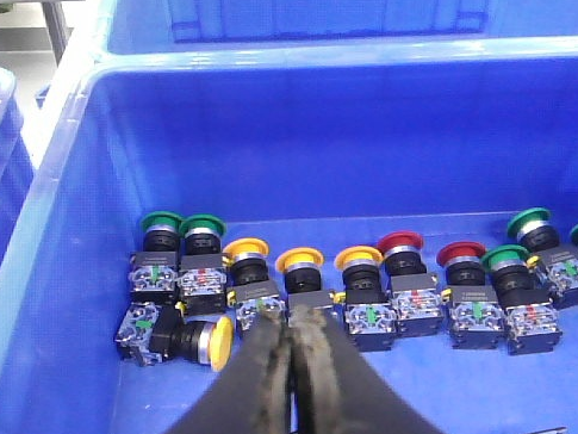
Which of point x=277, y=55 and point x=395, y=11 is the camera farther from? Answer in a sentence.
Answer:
Of point x=277, y=55 and point x=395, y=11, the more distant from the viewpoint is point x=395, y=11.
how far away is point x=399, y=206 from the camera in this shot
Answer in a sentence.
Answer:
Point x=399, y=206 lies at roughly 51.0 centimetres from the camera.
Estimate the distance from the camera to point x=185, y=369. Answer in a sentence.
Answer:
From the viewpoint of this photo, point x=185, y=369 is 41.5 centimetres away.
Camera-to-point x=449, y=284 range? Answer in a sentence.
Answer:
From the look of it, point x=449, y=284 is 45.0 centimetres from the camera.
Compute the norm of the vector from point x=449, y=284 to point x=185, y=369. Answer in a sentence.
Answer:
The distance separating point x=449, y=284 and point x=185, y=369 is roughly 20.7 centimetres.
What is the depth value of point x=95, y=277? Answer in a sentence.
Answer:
Point x=95, y=277 is at a depth of 37.4 centimetres.
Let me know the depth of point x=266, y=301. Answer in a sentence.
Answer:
The distance from the camera to point x=266, y=301 is 42.5 centimetres.
